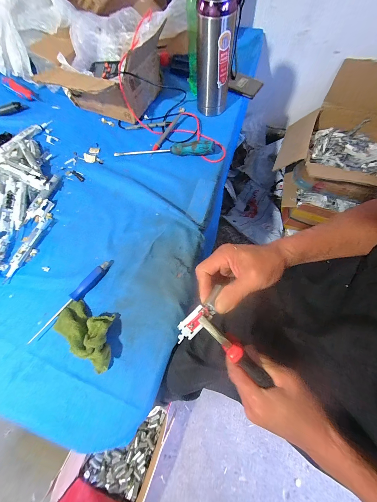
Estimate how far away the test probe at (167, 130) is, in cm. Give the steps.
Edges: (181, 114), (152, 150)
Physical size across the view ≈ 12.0 cm
Size in the image = sqrt((181 - 152)^2 + (150 - 114)^2) = 46 px
Focal length ≈ 200 px
Depth = focal length * physical size / size in the image = 200 * 12.0 / 46 = 52.2 cm
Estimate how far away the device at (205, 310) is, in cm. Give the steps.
Edges: (221, 285), (178, 344)
Physical size across the view ≈ 9.4 cm
Size in the image = sqrt((221 - 178)^2 + (344 - 285)^2) = 73 px
Depth = focal length * physical size / size in the image = 200 * 9.4 / 73 = 25.8 cm
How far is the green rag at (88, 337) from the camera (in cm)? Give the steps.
Edges: (55, 321), (110, 364)
Physical size across the view ≈ 12.2 cm
Size in the image = sqrt((110 - 55)^2 + (364 - 321)^2) = 70 px
Depth = focal length * physical size / size in the image = 200 * 12.2 / 70 = 34.9 cm
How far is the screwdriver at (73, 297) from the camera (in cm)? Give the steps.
Edges: (28, 344), (112, 261)
Physical size across the view ≈ 22.5 cm
Size in the image = sqrt((112 - 28)^2 + (344 - 261)^2) = 118 px
Depth = focal length * physical size / size in the image = 200 * 22.5 / 118 = 38.1 cm
